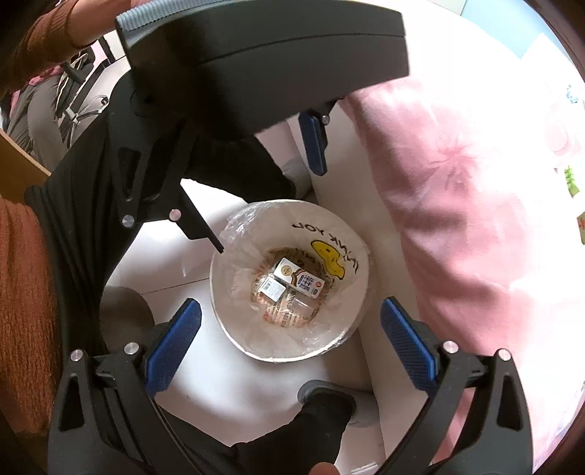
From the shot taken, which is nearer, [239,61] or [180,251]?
[239,61]

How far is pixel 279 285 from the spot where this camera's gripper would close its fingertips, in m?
0.43

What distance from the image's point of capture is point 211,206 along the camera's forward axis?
67.4 cm

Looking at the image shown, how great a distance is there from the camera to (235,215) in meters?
0.33

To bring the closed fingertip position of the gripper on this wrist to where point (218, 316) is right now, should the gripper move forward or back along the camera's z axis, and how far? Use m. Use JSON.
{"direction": "forward", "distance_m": 0.174}

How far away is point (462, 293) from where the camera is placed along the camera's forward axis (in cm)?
9.2

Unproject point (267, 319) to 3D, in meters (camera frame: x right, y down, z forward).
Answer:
(-0.058, 0.202, 0.541)

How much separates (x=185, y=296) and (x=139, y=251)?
24.2cm

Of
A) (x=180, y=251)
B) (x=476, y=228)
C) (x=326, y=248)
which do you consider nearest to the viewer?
(x=476, y=228)

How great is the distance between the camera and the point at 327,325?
0.36 metres

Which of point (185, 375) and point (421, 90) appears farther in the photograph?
point (185, 375)

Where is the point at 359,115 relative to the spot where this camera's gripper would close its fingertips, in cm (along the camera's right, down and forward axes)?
(4.8, -12.4, 0.6)

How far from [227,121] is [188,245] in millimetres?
675

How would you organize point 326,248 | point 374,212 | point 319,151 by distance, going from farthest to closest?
1. point 326,248
2. point 374,212
3. point 319,151

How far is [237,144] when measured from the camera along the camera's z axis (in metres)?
0.36

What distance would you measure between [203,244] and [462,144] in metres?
0.66

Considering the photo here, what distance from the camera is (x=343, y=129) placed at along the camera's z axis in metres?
0.34

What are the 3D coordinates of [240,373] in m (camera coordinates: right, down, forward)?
(-0.138, 0.371, 0.530)

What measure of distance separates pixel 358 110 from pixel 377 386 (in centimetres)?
59.4

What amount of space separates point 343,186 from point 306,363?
0.46 meters

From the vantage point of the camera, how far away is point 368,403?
0.45 meters

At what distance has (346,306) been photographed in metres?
0.35

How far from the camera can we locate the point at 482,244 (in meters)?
0.08

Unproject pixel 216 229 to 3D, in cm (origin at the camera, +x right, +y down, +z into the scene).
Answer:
(-22.0, -3.0, 65.2)

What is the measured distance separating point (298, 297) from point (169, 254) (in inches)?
16.42

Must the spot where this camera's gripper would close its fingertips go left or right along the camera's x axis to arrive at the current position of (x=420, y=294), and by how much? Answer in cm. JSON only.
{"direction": "right", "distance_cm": 8.5}

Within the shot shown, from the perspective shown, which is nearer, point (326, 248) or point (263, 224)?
point (263, 224)
